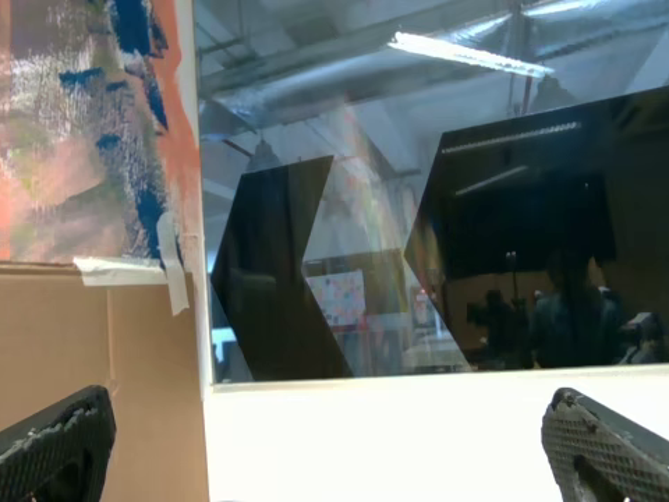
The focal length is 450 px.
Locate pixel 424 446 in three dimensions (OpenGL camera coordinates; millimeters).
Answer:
(149, -325, -752)

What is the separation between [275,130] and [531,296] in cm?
57.8

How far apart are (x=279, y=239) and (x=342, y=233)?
0.132 m

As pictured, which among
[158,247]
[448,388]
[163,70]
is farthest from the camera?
[163,70]

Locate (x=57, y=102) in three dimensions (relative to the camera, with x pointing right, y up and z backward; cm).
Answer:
(-41.7, 22.4, -66.7)

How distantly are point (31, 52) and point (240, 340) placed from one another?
600mm

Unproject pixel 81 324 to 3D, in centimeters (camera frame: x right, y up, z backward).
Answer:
(-36.6, -10.6, -64.2)

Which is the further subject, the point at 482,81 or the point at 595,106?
the point at 482,81

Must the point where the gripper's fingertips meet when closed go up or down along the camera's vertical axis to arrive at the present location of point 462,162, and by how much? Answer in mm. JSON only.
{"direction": "up", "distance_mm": 189}

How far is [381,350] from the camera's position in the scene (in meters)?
0.825

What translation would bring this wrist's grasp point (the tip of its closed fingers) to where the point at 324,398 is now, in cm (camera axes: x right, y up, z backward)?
(-1.7, -23.2, -72.4)

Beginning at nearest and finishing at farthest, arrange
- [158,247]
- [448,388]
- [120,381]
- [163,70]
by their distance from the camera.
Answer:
[120,381], [448,388], [158,247], [163,70]

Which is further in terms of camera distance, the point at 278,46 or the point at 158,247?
the point at 278,46

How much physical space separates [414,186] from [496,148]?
15.2 centimetres

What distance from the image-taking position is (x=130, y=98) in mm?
809

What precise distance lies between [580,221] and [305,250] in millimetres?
479

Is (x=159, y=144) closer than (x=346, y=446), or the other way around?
(x=346, y=446)

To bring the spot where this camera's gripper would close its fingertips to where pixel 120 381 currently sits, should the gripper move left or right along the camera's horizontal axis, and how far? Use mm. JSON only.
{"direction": "left", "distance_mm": 330}

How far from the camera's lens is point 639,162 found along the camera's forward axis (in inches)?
27.96

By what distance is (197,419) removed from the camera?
2.802 feet

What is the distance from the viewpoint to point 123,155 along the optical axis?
2.540 ft

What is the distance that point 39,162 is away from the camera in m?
0.623

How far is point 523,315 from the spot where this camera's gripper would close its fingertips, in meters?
0.729

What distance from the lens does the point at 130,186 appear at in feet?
2.563

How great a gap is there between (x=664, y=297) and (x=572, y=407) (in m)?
0.753

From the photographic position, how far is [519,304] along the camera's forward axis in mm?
753

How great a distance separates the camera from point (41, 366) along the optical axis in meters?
0.575
